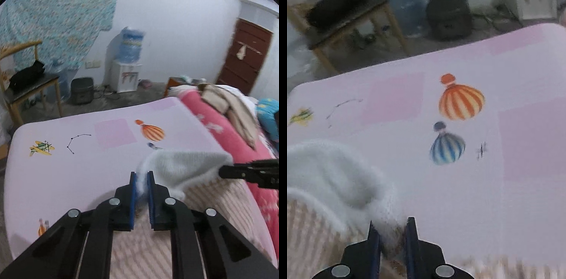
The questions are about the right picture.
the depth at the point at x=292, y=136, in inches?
~14.8 inches
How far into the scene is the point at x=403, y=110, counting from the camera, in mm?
~323 millimetres
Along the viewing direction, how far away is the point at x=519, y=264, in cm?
~15.6 centimetres
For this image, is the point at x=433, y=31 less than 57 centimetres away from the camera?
No
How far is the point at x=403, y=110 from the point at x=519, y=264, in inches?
~9.4 inches
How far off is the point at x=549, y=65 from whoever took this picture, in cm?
~26.8 centimetres
